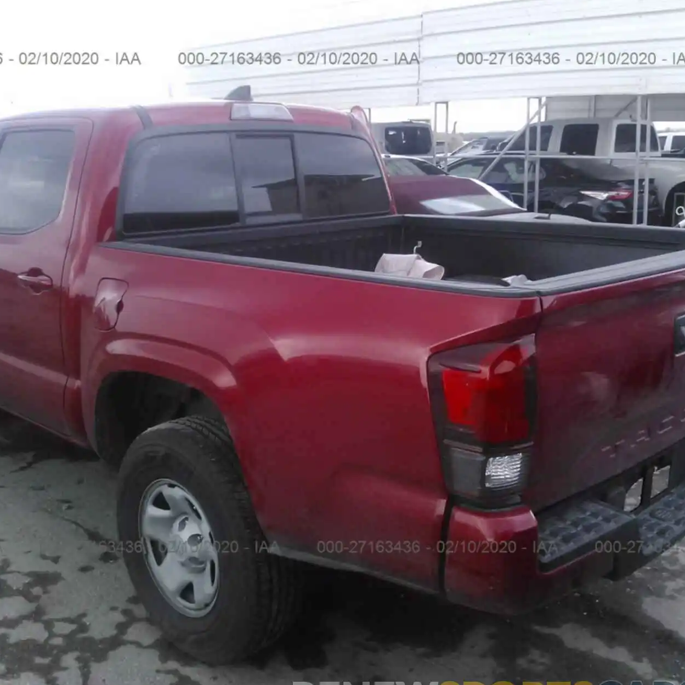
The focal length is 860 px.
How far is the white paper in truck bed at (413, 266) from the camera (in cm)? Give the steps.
Opposite edges: (377, 262), (444, 268)
Physical size: about 31.7 cm
Apparent size = sqrt((444 - 377)^2 + (268 - 262)^2) = 67 px
Distance = focal length * physical size / apparent size = 860 * 31.7 / 67 = 406.9 cm
